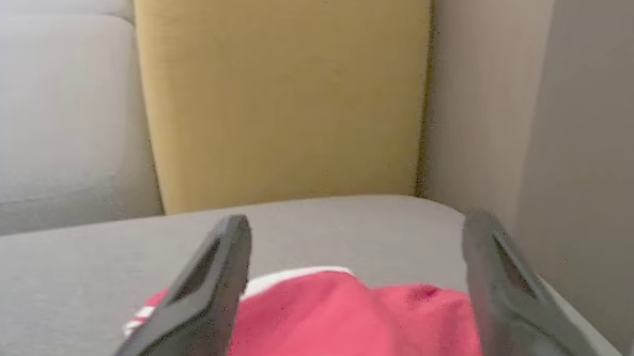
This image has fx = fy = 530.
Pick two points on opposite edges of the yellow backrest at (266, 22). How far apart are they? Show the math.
Physical size ≈ 30.5 cm
Edges: (137, 33), (428, 10)
Size in the image = √((428 − 137)² + (33 − 10)²) = 292 px
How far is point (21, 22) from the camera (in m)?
1.234
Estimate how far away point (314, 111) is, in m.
0.568
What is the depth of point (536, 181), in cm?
51.8
